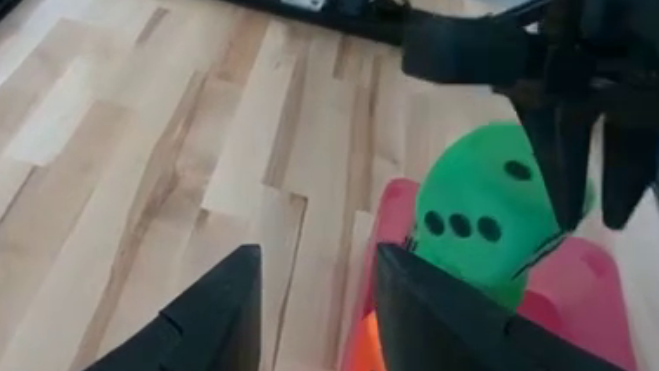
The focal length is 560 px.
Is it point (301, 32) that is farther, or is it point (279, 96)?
point (301, 32)

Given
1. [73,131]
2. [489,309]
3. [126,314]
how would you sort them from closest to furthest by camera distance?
[489,309], [126,314], [73,131]

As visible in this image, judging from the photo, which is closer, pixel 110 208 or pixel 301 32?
pixel 110 208

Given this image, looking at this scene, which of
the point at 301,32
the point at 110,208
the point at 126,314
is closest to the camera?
the point at 126,314

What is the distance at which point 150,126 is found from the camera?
516mm

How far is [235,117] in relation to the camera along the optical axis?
55.3 cm

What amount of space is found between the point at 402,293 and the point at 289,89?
1.738ft

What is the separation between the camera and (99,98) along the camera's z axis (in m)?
0.524

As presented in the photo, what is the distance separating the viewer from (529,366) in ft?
0.211

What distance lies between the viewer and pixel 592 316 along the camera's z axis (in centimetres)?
48.6

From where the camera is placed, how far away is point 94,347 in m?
0.370

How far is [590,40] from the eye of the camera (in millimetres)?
250

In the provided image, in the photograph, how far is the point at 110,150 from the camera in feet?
1.589

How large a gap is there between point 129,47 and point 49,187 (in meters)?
0.207

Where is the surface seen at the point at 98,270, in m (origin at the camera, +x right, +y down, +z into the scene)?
(-0.173, 0.064, 0.407)

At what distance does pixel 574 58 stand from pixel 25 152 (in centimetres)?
42.1

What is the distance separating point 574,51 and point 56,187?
0.387m

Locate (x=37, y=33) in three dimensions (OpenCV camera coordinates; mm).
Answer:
(-310, -160, 561)

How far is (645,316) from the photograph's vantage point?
0.517 m

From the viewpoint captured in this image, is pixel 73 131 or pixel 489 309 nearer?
pixel 489 309

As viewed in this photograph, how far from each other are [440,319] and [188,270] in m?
0.375

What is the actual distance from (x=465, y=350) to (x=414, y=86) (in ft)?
2.014

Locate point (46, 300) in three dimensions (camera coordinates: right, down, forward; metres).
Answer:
(-0.201, 0.081, 0.381)
